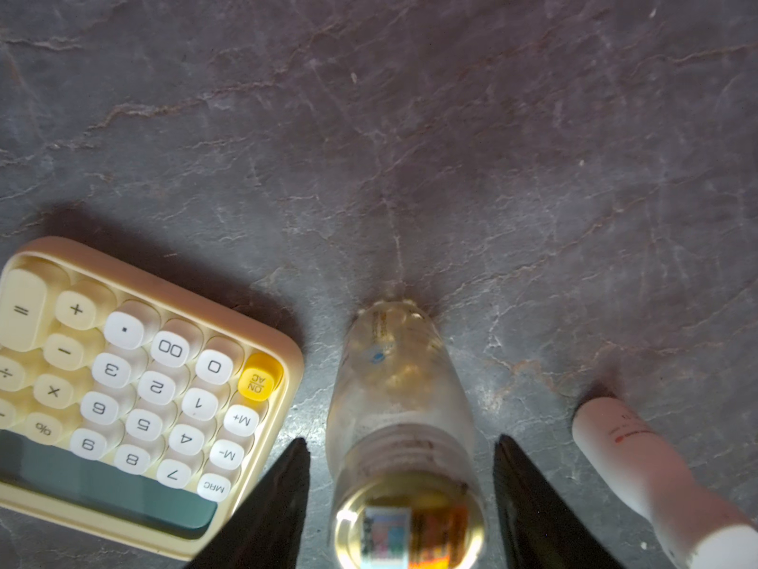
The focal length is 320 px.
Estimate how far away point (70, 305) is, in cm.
12.8
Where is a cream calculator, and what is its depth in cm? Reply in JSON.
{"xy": [133, 392], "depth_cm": 14.0}
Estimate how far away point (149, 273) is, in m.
0.141
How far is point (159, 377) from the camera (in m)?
0.138
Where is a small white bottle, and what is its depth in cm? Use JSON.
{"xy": [708, 536], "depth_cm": 11.5}
